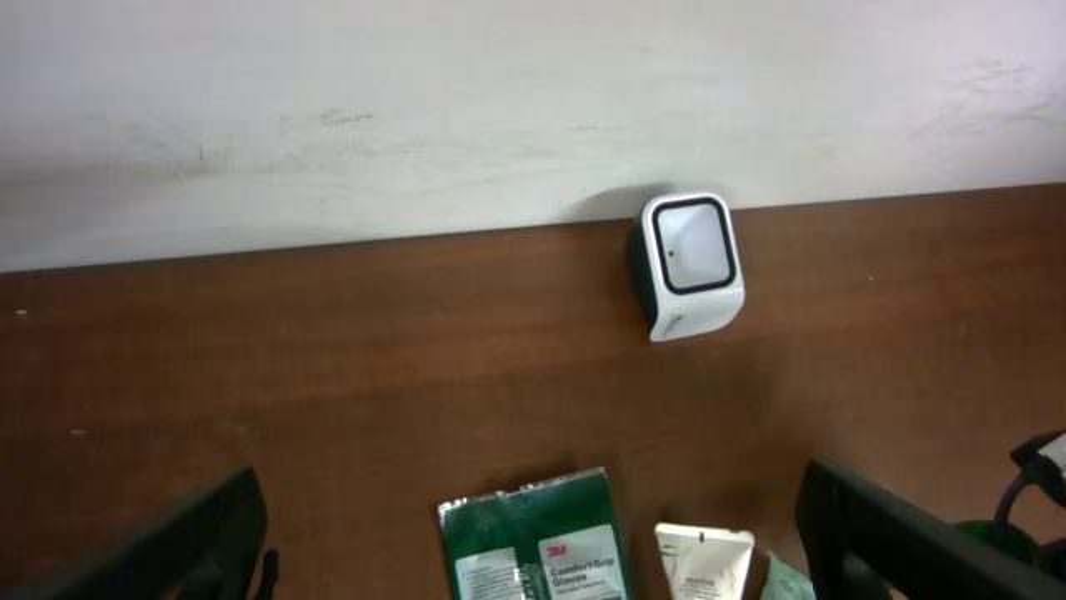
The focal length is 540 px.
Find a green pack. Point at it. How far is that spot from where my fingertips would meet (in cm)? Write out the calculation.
Where the fingertips would meet: pixel (528, 494), depth ≈ 9.5 cm
Green pack: pixel (530, 539), depth ≈ 43.7 cm
Ahead = object depth - fingertip depth = 43.7 - 9.5 = 34.2 cm
Right of the fingertips ≈ -0.2 cm
Down from the fingertips ≈ 15.8 cm
Straight-line distance = sqrt(ahead^2 + right^2 + down^2) = sqrt(34.2^2 + (-0.2)^2 + 15.8^2) = 37.7 cm
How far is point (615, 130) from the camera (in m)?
0.452
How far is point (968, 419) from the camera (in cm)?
55.0
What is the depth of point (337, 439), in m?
0.469
